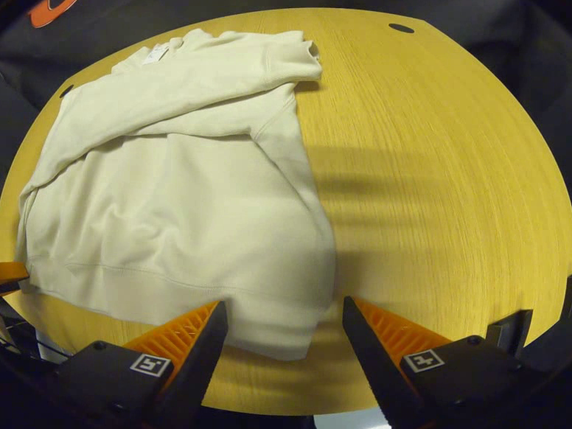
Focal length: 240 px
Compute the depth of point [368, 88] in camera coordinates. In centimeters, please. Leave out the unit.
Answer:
22.8
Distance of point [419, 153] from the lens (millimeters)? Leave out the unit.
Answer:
191
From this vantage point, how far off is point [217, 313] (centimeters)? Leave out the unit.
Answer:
13.2
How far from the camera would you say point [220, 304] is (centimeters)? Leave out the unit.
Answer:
14.4
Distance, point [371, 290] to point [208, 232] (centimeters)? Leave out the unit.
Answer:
13.3
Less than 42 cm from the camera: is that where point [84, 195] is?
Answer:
Yes
